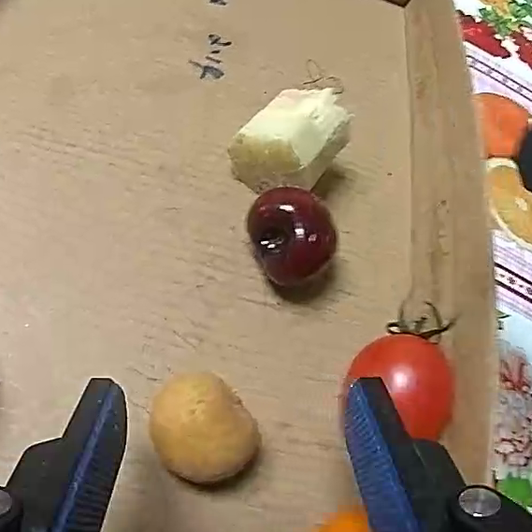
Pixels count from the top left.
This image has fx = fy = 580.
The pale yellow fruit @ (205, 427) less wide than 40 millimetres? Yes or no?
yes
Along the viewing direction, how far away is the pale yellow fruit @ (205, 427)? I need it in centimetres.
13 centimetres
